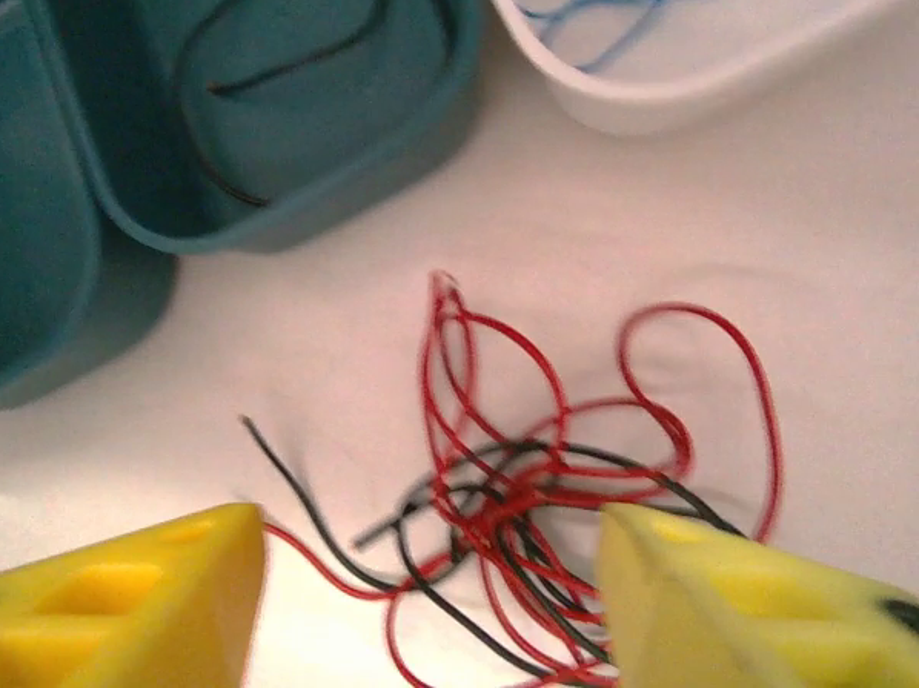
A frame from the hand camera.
Suppose the planner mirrors the frame horizontally. Which side, right or left, holds the white plastic tray @ (712, 49)? Answer: Left.
Which side edge of the image, right or left, would the white plastic tray @ (712, 49) reach first if pushed sideways along the shortest route out? Answer: Right.
